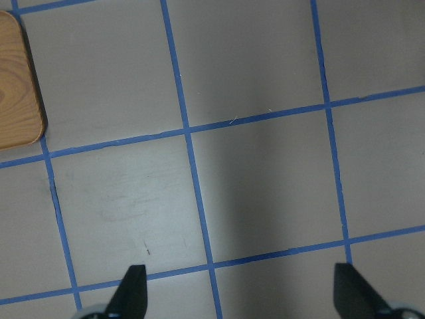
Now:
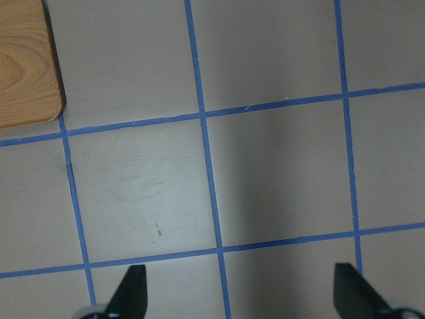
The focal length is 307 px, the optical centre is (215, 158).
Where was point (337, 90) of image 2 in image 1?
[320, 100]
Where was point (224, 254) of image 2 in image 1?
[215, 270]
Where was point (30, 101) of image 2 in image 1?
[10, 124]
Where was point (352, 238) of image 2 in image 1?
[342, 247]
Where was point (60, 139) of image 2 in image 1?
[43, 162]
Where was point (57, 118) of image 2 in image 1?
[38, 140]
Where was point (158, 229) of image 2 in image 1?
[147, 248]
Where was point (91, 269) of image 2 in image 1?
[80, 293]
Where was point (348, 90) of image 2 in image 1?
[331, 100]
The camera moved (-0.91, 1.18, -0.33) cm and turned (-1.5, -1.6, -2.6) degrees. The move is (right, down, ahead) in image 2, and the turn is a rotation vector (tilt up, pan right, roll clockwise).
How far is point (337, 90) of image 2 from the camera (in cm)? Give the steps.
In image 1: (320, 100)
Lens distortion: small
Corrected for the turn = (320, 100) rotated by (1.5, 1.6, 2.6) degrees = (333, 96)
Disparity in y = 96 - 90 = 6 px, too small to triangulate
Estimated depth ≈ 51.3 cm
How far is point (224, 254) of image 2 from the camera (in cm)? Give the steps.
In image 1: (215, 270)
Lens distortion: small
Corrected for the turn = (215, 270) rotated by (1.5, 1.6, 2.6) degrees = (219, 261)
Disparity in y = 261 - 254 = 7 px, too small to triangulate
Estimated depth ≈ 54.5 cm
